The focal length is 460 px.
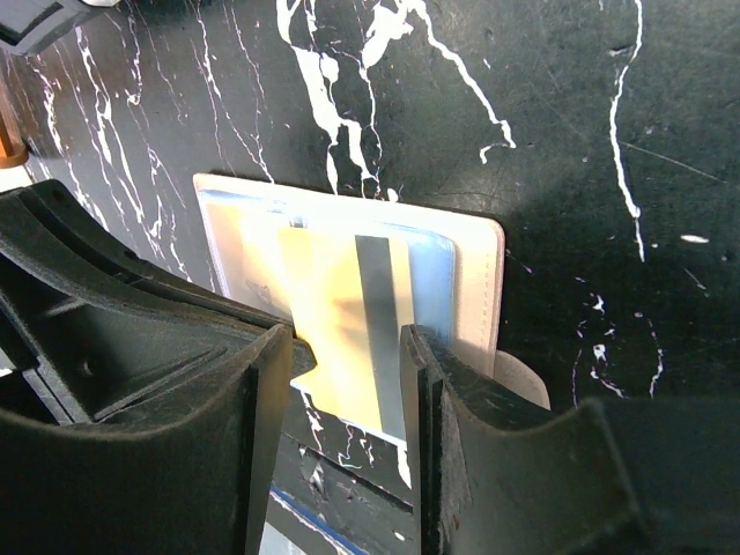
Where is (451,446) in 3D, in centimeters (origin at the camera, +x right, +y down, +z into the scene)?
(1.4, 2.9, 8.0)

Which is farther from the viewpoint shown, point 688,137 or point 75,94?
point 75,94

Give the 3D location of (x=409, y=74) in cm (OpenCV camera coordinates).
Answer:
(1.0, -5.5, 12.0)

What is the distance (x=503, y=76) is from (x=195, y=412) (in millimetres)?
95

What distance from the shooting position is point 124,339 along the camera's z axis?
0.522 ft

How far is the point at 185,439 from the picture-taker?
6.1cm

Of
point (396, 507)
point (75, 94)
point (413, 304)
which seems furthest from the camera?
point (75, 94)

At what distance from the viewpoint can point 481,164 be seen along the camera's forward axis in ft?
0.383

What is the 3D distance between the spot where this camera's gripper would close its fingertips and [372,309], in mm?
14

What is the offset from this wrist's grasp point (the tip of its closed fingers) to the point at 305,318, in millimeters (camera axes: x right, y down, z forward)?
(-18, -2, 36)

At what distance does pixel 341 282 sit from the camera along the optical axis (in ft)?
0.537

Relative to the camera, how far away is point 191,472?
0.205 feet

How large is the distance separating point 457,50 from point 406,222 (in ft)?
0.161

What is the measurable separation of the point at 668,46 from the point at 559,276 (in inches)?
2.09

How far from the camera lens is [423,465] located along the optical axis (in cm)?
11.0

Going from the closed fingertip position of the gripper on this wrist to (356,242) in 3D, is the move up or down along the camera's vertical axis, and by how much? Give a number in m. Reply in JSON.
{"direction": "up", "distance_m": 0.030}

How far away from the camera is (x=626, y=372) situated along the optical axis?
0.112 m

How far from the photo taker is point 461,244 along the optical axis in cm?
12.8

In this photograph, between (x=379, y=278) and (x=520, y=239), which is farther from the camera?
(x=379, y=278)

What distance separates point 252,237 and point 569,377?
13.2 cm

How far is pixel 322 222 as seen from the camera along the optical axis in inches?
6.36

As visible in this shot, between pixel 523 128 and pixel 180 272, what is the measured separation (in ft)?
0.801

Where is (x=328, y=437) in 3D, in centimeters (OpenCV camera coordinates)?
(-2.2, 8.2, 24.0)

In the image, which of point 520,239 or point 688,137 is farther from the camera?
point 520,239

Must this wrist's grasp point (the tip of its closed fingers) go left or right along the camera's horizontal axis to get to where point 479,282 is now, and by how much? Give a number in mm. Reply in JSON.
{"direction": "right", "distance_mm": 39}

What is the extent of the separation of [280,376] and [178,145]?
0.149 metres

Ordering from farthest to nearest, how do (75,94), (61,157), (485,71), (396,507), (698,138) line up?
(61,157) > (75,94) > (396,507) > (485,71) > (698,138)
